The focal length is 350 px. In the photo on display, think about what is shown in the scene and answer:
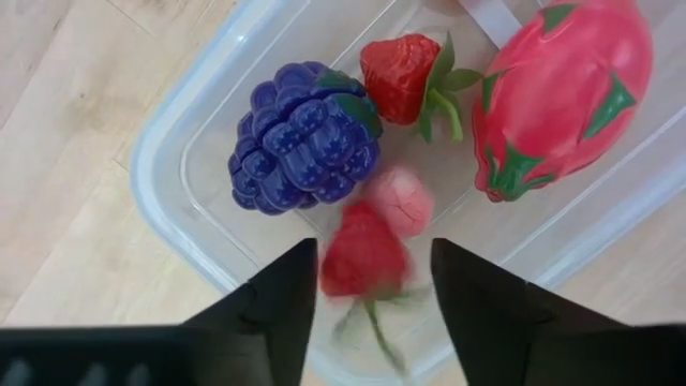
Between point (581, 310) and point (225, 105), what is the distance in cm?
14.4

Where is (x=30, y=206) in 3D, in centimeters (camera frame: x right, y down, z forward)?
(-15.3, 0.5, 16.6)

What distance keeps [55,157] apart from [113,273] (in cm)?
6.2

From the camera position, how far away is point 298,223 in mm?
163

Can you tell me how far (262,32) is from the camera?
0.471 ft

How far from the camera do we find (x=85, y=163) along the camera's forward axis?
0.160 meters

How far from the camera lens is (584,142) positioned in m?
0.102

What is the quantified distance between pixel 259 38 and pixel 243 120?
1.65 inches

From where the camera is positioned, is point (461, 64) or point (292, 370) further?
point (461, 64)

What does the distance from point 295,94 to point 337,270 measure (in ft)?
0.177

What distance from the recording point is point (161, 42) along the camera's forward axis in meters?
0.146

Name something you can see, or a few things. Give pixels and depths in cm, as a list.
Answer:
- tupperware [183,161]: 15.8 cm
- purple berry [300,136]: 10.7 cm
- blurred red strawberry [364,255]: 10.3 cm

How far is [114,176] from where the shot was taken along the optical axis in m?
0.161

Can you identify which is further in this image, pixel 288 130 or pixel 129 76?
pixel 129 76

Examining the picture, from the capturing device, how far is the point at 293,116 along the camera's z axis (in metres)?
0.104

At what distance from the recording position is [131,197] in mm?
163

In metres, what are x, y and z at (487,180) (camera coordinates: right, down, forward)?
(0.049, -0.005, 0.119)
